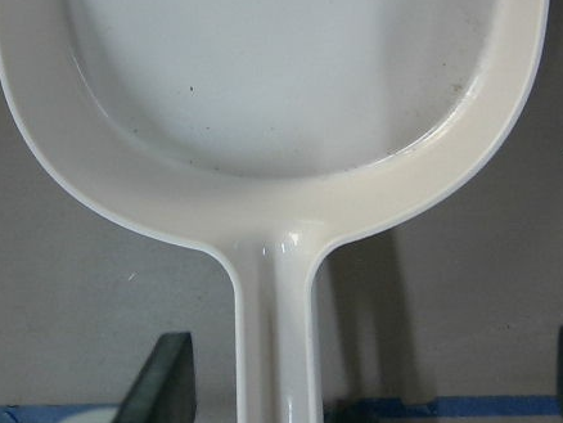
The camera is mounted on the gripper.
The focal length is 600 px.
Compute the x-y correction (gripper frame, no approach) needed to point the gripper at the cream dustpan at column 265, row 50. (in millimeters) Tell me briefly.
Shift 40 mm left and 80 mm up.
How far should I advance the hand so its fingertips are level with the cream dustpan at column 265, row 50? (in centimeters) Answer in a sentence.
The approach-axis offset between the TCP and the cream dustpan at column 265, row 50 is 12 cm.
